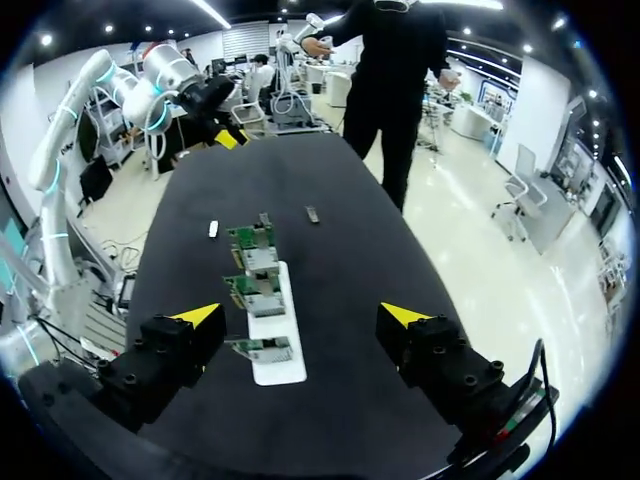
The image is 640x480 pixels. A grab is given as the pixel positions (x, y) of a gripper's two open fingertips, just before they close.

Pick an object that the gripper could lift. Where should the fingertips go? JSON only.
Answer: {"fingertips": [[257, 325], [267, 372]]}

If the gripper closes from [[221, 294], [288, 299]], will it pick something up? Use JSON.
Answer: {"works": false, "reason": "slips"}

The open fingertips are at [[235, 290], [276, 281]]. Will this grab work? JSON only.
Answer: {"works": false, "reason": "too_narrow"}

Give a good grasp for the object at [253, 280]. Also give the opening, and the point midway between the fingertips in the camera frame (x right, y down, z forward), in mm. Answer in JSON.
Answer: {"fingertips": [[224, 288], [287, 284]], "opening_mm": 81, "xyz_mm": [-65, 66, 248]}

